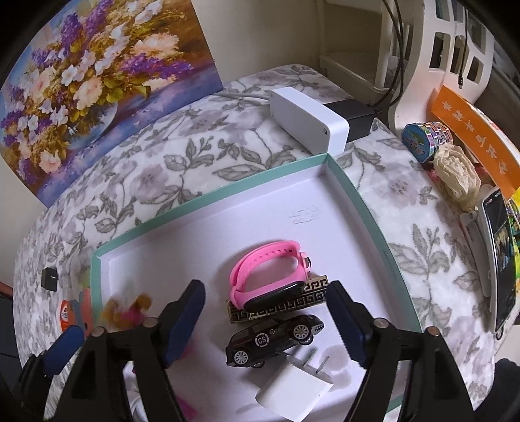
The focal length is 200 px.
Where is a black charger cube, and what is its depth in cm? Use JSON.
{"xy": [360, 116], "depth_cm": 18.4}
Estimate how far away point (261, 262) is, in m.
0.17
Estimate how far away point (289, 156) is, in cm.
21.9
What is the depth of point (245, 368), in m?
0.14
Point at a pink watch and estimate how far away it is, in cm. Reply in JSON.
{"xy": [289, 287], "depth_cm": 12.8}
